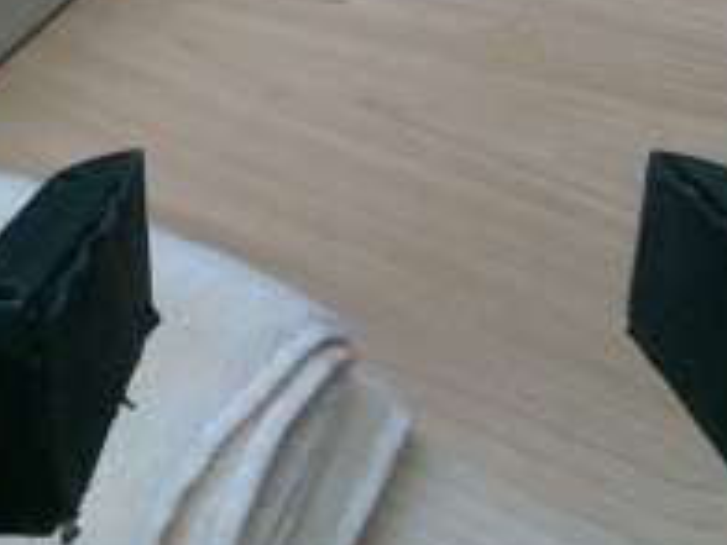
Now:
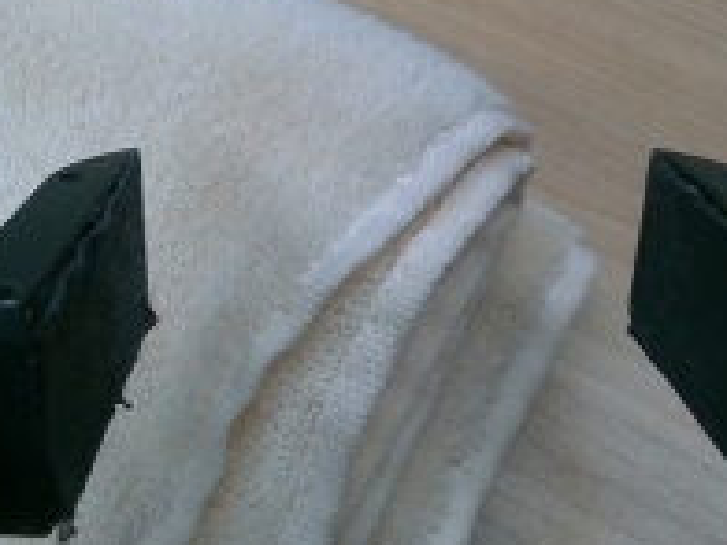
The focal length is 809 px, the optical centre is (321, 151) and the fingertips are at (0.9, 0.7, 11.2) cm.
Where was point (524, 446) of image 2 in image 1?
out of view
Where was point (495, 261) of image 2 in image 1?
[334, 421]
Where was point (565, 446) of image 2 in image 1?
out of view
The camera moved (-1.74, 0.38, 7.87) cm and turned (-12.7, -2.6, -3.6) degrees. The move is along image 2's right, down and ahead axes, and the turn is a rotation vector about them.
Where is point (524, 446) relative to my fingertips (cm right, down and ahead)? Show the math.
Match in image 1: out of view, so can't triangulate
Estimated depth ≈ 14.2 cm
Right of the camera = (x - centre x) * depth / focal length = (524 - 321) * 14.2 / 809 = 3.6 cm
Down from the camera = (y - centre y) * depth / focal length = (446 - 151) * 14.2 / 809 = 5.2 cm
From the fingertips = (right, down, depth) - fingertips = (3.6, 5.2, 14.2) - (0.9, 0.7, 11.2) = (2.7, 4.5, 3.0) cm
Between the fingers? no
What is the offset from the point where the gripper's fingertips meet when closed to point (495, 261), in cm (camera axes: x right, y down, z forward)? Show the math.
Match in image 1: (334, 421)
Lens distortion: small
With the camera's turn undone = (334, 421) rotated by (12.7, 2.6, 3.6) degrees = (359, 234)
Disparity in x = 359 - 495 = -136 px
Pixels from centre = 359 - 321 = 38 px
Depth = (focal length * move right - pixels from centre * move ahead) / disparity = (809 * (-1.74) - 38 * 7.87) / (-136) = (-1407.66 - 299.06) / (-136) = -1706.72 / (-136) = 12.5 cm
Right of the camera = (x - centre x) * depth / focal length = (495 - 321) * 12.5 / 809 = 2.7 cm
Down from the camera = (y - centre y) * depth / focal length = (261 - 151) * 12.5 / 809 = 1.7 cm
From the fingertips = (right, down, depth) - fingertips = (2.7, 1.7, 12.5) - (0.9, 0.7, 11.2) = (1.8, 1.0, 1.3) cm
Between the fingers? maybe
